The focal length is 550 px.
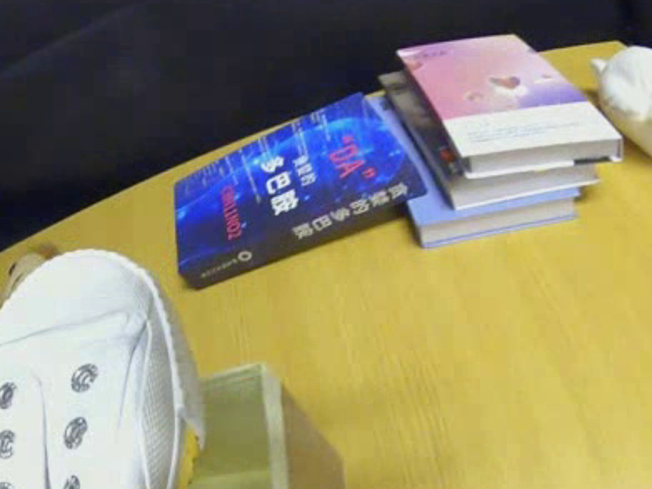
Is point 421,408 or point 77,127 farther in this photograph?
point 77,127

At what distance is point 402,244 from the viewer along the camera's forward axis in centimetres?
55.2

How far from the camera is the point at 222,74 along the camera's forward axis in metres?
0.76

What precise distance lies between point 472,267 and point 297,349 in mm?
188

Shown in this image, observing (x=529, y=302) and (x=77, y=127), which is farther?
(x=77, y=127)

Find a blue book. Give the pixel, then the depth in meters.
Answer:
(292, 189), 0.563 meters

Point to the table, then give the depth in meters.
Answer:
[507,481], 0.347 meters

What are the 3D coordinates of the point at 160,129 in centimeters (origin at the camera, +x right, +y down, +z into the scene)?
(-23.1, -20.6, 79.2)

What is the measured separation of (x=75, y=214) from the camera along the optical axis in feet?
2.57

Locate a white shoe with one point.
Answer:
(57, 464)

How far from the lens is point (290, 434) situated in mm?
256

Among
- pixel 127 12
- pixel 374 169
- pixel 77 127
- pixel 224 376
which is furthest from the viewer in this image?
pixel 77 127

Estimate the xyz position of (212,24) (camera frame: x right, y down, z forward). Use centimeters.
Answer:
(-12.1, -35.8, 70.5)

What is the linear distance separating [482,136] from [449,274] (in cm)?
15.1

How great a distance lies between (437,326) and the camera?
18.42 inches

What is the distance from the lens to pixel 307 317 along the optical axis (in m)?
0.51

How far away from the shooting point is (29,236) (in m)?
0.85

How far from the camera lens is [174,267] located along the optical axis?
0.61 m

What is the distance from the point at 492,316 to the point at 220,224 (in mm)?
291

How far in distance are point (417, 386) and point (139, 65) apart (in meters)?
0.60
